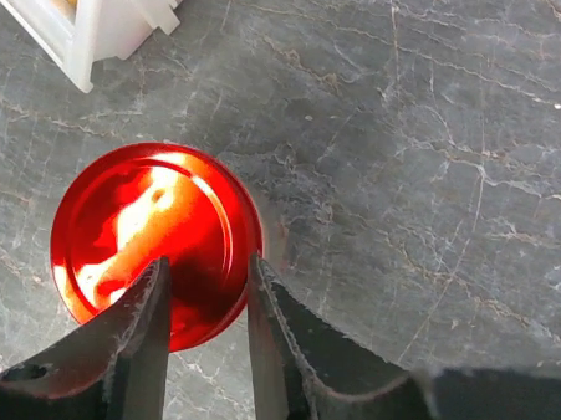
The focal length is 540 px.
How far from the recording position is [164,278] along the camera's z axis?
12.5 centimetres

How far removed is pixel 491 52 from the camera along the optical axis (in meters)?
0.27

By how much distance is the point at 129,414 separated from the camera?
6.9 cm

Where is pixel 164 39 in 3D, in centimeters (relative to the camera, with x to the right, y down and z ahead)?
(-6.4, -9.4, 28.9)

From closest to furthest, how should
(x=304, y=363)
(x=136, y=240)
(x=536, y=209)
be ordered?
(x=304, y=363) → (x=136, y=240) → (x=536, y=209)

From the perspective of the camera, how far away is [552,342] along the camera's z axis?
258 mm

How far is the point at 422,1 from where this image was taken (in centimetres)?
27.6

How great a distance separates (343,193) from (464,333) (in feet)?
0.28

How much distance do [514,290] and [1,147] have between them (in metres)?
0.28

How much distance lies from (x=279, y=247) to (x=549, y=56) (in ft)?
0.51

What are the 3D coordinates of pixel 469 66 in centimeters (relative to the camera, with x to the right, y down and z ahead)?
(9.0, -6.9, 27.1)

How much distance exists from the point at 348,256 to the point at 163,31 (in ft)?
0.51

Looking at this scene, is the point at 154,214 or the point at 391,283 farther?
the point at 391,283

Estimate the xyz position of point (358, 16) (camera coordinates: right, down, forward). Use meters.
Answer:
(0.039, -0.098, 0.279)

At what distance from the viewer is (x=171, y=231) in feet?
0.50

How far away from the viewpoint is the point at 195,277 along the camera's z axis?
150mm

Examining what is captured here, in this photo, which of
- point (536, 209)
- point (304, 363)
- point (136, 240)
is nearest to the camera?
point (304, 363)

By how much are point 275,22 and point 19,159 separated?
0.16 m

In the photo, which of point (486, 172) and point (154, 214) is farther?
point (486, 172)

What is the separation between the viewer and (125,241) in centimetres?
15.4

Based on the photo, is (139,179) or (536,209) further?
(536,209)

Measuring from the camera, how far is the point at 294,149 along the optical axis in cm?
27.7

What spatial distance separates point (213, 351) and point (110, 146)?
0.12m
